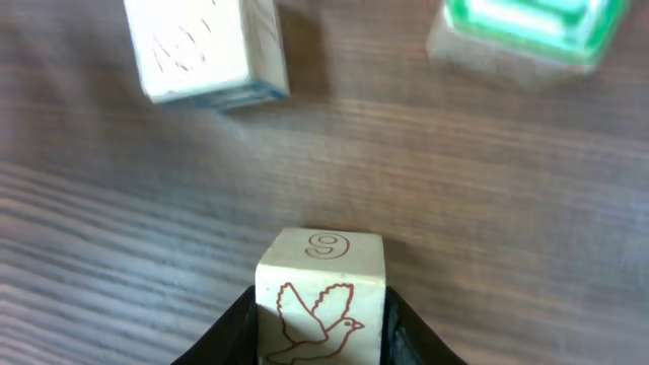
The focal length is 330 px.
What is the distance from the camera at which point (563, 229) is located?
3.66 inches

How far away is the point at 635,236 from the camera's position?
8.9 cm

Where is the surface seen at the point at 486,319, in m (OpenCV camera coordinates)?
(0.051, 0.043, 0.101)

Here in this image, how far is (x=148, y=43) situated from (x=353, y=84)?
0.184 feet

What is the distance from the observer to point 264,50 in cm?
8.5

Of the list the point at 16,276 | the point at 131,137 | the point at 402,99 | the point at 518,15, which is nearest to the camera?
the point at 518,15

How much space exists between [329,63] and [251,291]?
0.070 meters

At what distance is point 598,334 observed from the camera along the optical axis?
0.095 meters

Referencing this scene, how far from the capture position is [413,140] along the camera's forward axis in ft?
0.323

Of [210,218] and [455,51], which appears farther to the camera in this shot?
[210,218]

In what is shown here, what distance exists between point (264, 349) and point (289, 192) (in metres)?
0.047

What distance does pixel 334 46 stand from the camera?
10.0cm

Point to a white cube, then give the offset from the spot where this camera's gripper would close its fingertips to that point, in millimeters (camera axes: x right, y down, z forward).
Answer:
[322, 284], offset (1, -11, -19)

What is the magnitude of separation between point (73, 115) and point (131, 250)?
0.056 metres

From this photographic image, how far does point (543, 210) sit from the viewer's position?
0.307 feet

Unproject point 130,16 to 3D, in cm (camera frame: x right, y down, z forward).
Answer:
(-4.7, -4.1, 8.1)

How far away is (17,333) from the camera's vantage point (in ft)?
0.476
